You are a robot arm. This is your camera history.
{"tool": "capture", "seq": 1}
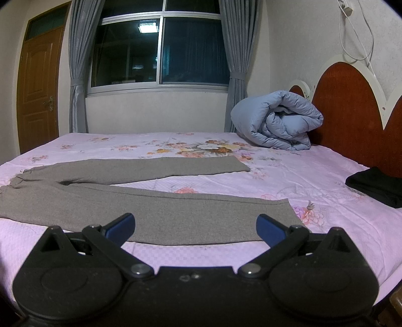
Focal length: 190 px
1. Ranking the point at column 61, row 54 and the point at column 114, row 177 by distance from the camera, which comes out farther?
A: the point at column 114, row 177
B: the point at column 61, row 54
B
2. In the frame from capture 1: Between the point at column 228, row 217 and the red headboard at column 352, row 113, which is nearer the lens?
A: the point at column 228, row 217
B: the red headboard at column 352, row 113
A
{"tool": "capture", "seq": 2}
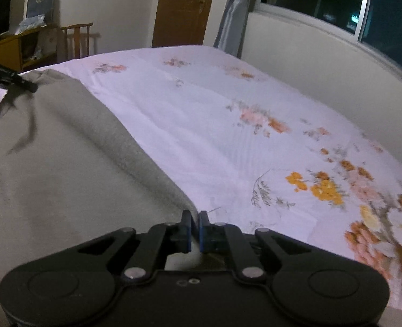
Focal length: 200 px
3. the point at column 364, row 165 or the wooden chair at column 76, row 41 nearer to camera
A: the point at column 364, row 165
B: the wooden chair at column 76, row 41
A
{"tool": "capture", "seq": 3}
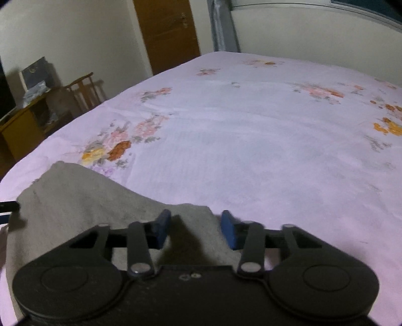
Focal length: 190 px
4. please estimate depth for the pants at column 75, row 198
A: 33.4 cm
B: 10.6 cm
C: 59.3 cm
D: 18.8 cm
D
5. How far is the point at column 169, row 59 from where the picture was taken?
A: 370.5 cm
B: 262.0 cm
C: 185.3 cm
C
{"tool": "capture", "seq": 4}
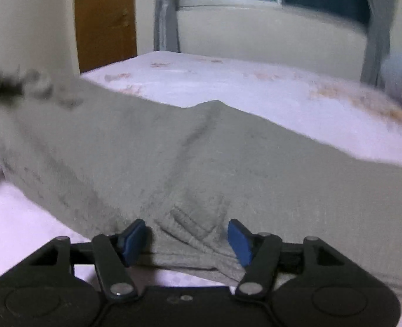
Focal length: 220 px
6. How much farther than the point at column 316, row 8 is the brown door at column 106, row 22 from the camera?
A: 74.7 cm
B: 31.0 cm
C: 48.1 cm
C
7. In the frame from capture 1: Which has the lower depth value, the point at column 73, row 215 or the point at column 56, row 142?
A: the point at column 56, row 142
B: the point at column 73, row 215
B
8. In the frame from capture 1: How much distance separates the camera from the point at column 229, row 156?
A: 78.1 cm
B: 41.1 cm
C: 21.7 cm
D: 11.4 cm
A
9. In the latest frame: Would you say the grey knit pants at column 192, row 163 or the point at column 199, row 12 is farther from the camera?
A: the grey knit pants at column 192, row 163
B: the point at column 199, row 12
B
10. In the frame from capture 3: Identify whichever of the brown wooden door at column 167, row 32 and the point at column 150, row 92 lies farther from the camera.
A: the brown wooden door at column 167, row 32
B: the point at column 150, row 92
A
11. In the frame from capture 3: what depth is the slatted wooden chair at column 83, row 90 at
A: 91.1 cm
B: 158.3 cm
B
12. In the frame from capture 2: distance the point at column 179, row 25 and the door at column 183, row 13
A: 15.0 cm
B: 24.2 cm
A
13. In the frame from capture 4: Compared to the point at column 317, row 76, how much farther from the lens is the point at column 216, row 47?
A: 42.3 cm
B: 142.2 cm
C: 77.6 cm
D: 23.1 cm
C
